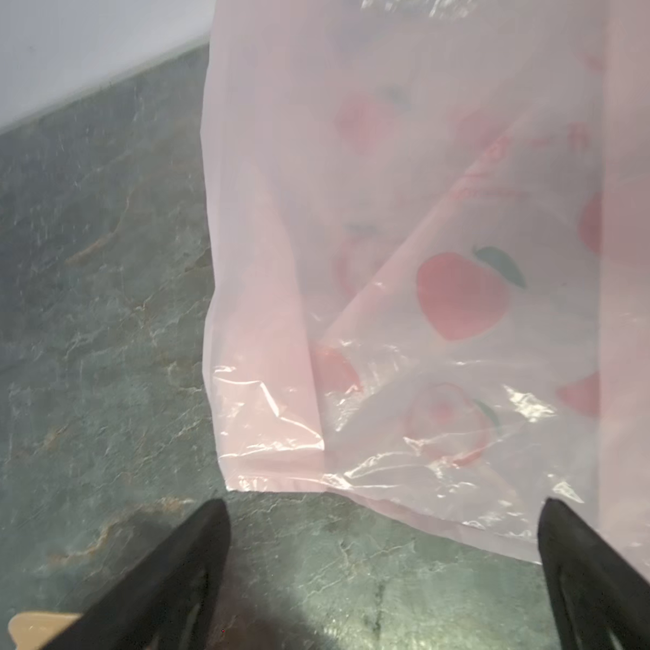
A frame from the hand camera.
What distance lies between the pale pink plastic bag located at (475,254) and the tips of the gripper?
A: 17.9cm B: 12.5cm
A: 17.9cm
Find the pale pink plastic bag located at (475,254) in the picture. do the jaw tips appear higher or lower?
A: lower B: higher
A: lower
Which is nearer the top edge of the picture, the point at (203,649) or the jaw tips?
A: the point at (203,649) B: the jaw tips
B: the jaw tips
